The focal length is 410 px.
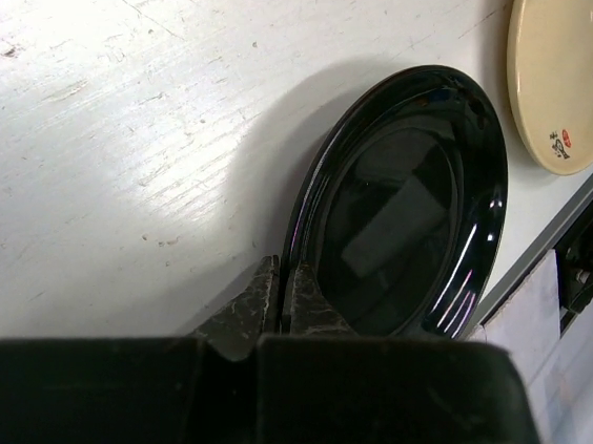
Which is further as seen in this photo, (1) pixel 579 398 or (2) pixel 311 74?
(1) pixel 579 398

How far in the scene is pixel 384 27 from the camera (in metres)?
0.172

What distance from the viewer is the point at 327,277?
0.172 m

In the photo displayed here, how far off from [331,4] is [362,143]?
5.4 cm

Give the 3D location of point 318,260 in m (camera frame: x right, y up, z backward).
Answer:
(0.009, -0.015, -0.164)

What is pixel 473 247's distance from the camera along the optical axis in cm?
22.4

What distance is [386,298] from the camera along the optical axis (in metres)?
0.199

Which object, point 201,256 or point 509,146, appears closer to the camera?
point 201,256

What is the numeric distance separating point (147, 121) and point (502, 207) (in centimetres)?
18.2

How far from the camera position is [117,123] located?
0.123m

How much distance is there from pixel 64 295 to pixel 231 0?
0.107 metres

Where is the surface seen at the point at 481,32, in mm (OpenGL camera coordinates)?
(94, 97, -207)

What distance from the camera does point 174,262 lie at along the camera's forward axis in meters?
0.142

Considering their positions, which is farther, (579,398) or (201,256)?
(579,398)

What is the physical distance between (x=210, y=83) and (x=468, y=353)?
12.5cm

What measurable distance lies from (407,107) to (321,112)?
0.126 feet

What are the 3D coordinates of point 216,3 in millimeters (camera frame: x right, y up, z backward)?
(-26, 70, -132)

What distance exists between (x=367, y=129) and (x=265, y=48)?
0.158ft

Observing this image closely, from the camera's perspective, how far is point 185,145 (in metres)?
0.136

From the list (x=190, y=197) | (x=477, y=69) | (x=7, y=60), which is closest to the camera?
(x=7, y=60)

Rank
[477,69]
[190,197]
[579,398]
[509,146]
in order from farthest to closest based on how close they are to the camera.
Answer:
1. [579,398]
2. [509,146]
3. [477,69]
4. [190,197]

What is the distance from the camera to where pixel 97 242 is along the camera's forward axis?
12.7 cm

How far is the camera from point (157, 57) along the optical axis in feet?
0.413
